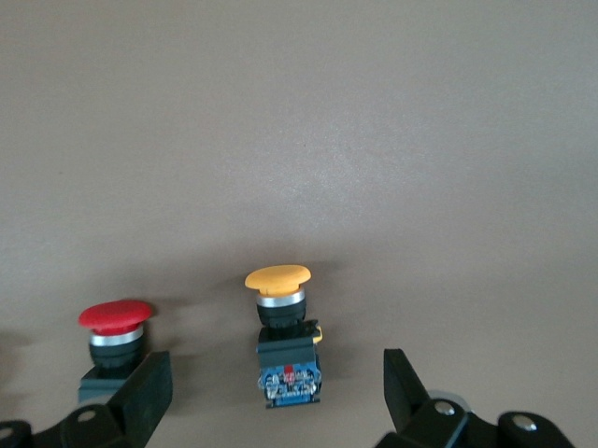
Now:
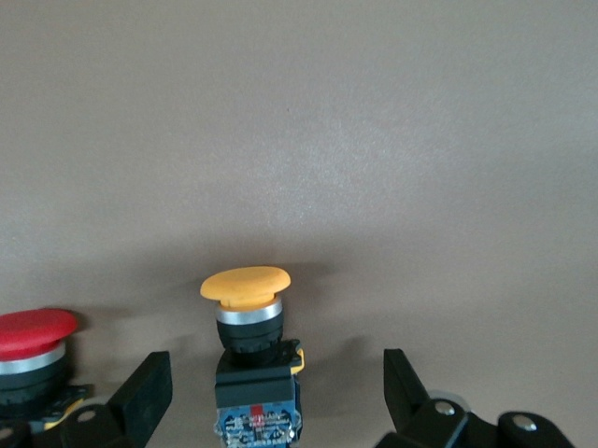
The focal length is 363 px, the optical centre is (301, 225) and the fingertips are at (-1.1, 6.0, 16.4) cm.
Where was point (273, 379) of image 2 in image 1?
[300, 347]
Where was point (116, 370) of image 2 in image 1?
[177, 346]
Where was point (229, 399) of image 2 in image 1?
[268, 361]
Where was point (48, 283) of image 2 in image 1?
[126, 281]
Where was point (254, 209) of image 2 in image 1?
[281, 221]
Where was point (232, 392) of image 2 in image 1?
[270, 356]
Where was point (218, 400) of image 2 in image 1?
[260, 362]
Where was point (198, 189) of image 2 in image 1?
[237, 207]
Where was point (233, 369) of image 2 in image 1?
[270, 339]
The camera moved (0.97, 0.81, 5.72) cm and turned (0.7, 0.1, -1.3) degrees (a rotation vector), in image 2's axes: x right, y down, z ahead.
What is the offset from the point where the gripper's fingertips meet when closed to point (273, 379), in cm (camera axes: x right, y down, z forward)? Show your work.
Match in image 1: (300, 347)
Lens distortion: small
Corrected for the turn = (300, 347) rotated by (-0.7, -0.1, 1.3) degrees = (297, 352)
Disparity in y = 352 - 379 = -27 px
Pixels from centre = 352 - 225 = 127 px
Depth = (focal length × move down - pixels from centre × move ahead) / disparity = (363 × 0.81 - 127 × 5.72) / (-27) = (294.03 - 726.44) / (-27) = -432.41 / (-27) = 16.0 cm
Right of the camera = (x - centre x) × depth / focal length = (273 - 301) × 16.0 / 363 = -1.2 cm
Down from the camera = (y - centre y) × depth / focal length = (379 - 225) × 16.0 / 363 = 6.8 cm
Offset = (right, down, depth) - fingertips = (-1.2, 6.8, 16.0) - (-1.1, 6.0, 16.4) = (-0.1, 0.8, -0.4) cm
Between the fingers? yes
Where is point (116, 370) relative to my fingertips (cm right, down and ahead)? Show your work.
Match in image 1: (177, 346)
Lens distortion: small
Corrected for the turn = (177, 346) rotated by (-0.7, -0.1, 1.3) degrees = (173, 348)
Disparity in x = 173 - 116 = 57 px
Pixels from centre = 173 - 301 = -128 px
Depth = (focal length × move right - pixels from centre × move ahead) / disparity = (363 × 0.97 - (-128) × 5.72) / 57 = (352.11 - (-732.16)) / 57 = 1084.27 / 57 = 19.0 cm
Right of the camera = (x - centre x) × depth / focal length = (116 - 301) × 19.0 / 363 = -9.7 cm
Down from the camera = (y - centre y) × depth / focal length = (370 - 225) × 19.0 / 363 = 7.6 cm
Offset = (right, down, depth) - fingertips = (-9.7, 7.6, 19.0) - (-1.1, 6.0, 16.4) = (-8.6, 1.6, 2.6) cm
Between the fingers? no
